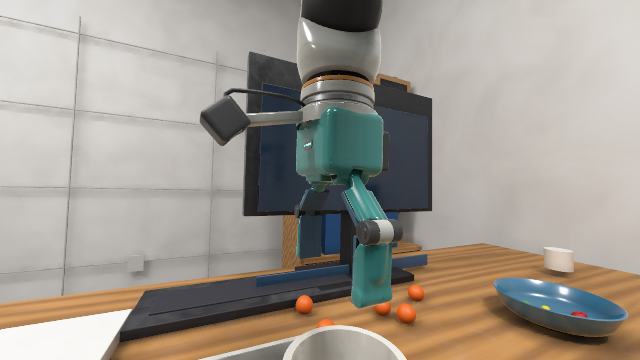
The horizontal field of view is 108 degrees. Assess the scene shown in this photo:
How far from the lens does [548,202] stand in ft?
3.337

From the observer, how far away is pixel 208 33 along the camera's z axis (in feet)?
6.848

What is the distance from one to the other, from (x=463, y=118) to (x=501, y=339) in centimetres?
127.5

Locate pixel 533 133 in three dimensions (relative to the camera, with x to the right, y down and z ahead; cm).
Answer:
(96.8, -21.1, 107.3)

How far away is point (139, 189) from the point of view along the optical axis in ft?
6.051

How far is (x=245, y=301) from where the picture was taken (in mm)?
470

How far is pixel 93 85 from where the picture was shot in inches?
68.70

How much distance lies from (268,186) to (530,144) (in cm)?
121.9

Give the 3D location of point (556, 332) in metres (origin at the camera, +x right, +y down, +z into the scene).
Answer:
(0.418, 0.269, 0.418)

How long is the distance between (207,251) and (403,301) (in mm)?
1929

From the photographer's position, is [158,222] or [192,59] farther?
[192,59]

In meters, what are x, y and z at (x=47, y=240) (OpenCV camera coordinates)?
(-1.863, 0.414, 1.618)

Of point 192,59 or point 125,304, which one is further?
point 192,59

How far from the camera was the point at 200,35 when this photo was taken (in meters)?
2.060

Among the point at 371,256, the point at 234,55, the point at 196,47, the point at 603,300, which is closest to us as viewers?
the point at 371,256

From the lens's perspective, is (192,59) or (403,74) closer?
(403,74)

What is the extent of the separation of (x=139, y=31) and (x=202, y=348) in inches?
95.70

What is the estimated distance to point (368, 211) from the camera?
154 mm

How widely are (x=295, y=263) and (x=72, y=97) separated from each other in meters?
1.982

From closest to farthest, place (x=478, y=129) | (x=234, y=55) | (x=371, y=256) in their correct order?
(x=371, y=256) < (x=478, y=129) < (x=234, y=55)

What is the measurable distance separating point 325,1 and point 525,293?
27.14 inches

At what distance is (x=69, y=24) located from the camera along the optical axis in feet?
5.572

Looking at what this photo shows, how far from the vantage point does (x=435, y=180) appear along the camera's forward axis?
1.528m
